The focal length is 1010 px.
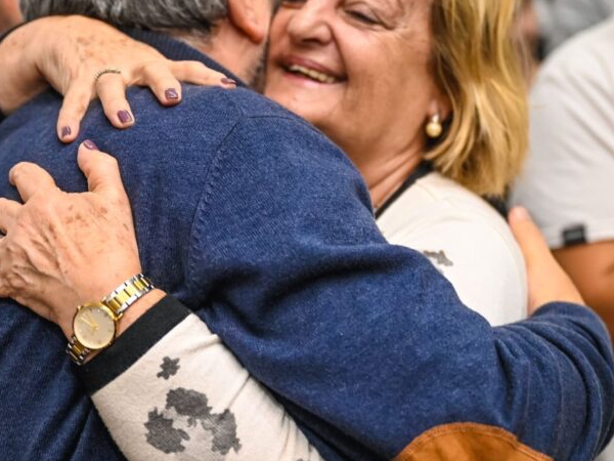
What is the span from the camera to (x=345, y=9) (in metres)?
1.63

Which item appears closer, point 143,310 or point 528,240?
point 143,310

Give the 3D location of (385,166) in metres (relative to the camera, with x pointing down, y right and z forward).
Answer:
(-0.11, 0.13, 1.70)

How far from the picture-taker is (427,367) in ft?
3.46

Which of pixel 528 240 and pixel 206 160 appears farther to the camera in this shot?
pixel 528 240

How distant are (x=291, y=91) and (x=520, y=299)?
1.66 feet

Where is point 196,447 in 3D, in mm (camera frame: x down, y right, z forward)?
(229, -117, 1078)

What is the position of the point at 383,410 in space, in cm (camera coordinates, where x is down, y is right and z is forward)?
(18, 8, 105)

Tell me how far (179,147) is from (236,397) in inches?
11.2

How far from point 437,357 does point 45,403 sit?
0.45 meters

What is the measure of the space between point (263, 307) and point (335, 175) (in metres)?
0.18

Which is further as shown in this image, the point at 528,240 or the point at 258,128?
the point at 528,240

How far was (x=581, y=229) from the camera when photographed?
1937 millimetres

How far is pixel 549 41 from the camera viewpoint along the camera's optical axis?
3804 mm

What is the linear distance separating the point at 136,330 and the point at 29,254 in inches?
6.5

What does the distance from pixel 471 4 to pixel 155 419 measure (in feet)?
2.99

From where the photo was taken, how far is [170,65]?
4.09 ft

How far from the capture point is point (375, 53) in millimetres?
1621

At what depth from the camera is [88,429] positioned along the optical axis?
114 centimetres

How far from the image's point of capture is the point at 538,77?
83.0 inches

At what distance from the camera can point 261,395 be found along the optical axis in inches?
43.6
